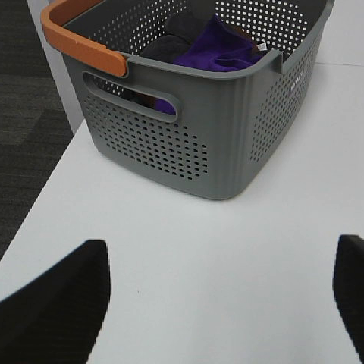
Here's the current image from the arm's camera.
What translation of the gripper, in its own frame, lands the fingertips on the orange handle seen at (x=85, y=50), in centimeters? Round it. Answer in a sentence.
Shift 12cm to the left, 5cm up and 27cm forward.

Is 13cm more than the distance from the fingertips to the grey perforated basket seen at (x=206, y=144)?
No.

